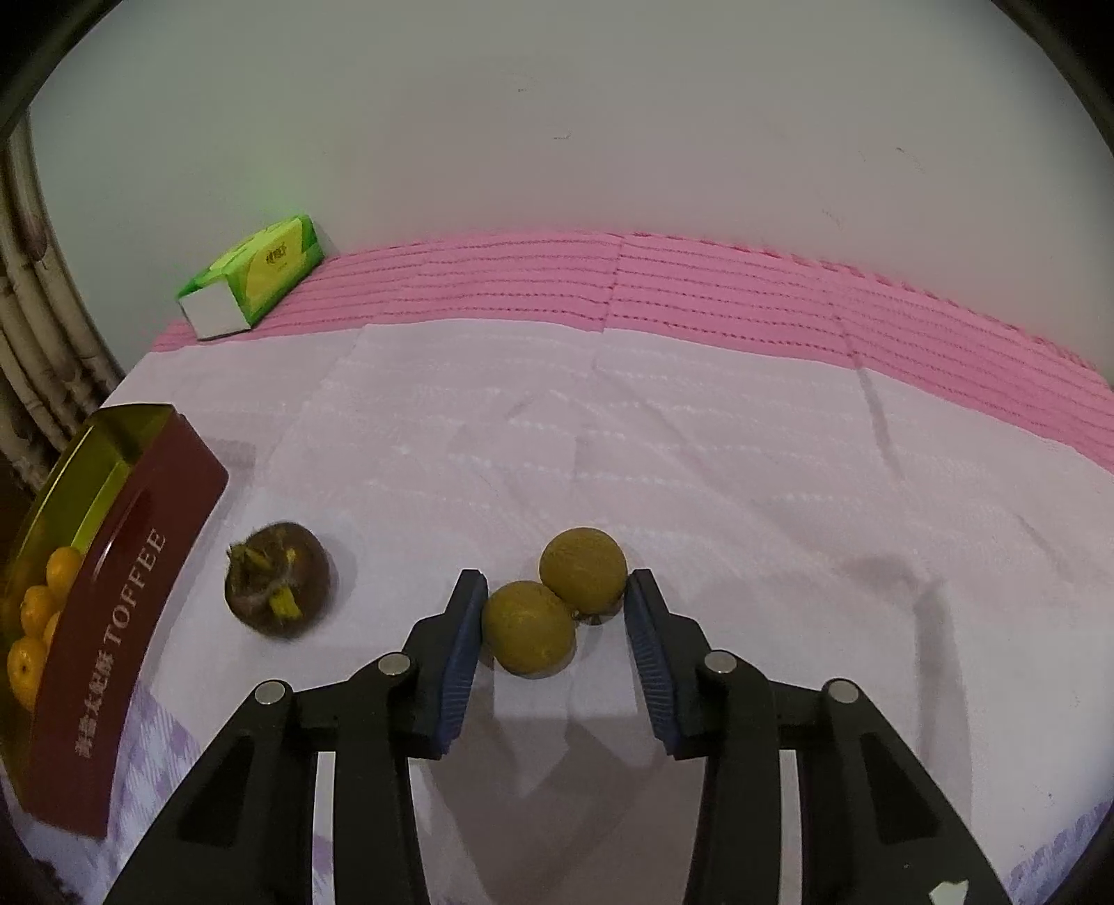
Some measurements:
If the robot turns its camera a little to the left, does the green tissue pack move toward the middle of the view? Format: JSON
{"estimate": "yes"}
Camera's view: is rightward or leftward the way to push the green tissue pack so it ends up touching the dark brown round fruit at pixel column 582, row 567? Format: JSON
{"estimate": "rightward"}
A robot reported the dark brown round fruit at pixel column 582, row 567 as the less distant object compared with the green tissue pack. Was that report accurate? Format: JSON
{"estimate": "yes"}
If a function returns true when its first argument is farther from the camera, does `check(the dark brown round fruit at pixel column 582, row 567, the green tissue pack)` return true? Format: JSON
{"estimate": "no"}
